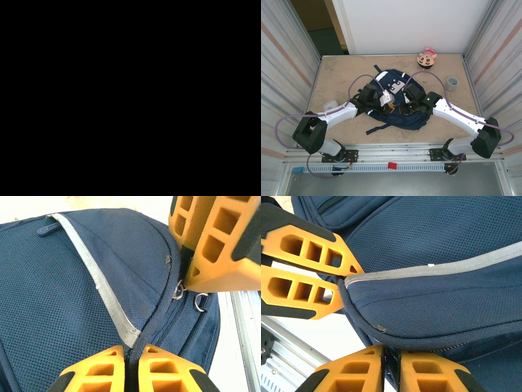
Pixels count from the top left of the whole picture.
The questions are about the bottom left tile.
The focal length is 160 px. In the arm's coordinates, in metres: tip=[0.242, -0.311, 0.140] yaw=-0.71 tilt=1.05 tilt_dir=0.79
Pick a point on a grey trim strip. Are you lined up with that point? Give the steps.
Grey trim strip: at (106, 298)
Where the gripper would land if lowered vertically: (130, 350)
Error right in the image ≈ -0.016 m
Error up in the image ≈ 0.028 m
Image right, in the arm's axes = (cos(yaw), sin(yaw)) = (cos(-0.71), sin(-0.71)) = (0.758, -0.652)
Image up, in the arm's axes = (-sin(yaw), cos(yaw)) = (0.652, 0.758)
Move = error right × image right + error up × image up = -0.016 × (0.758, -0.652) + 0.028 × (0.652, 0.758) = (0.006, 0.032) m
Goal = tip + move = (0.242, -0.311) + (0.006, 0.032) = (0.248, -0.279) m
Distance to move = √(0.006² + 0.032²) = 0.033 m
Lined up (within 0.02 m)? 0.033 ≥ 0.02, so no
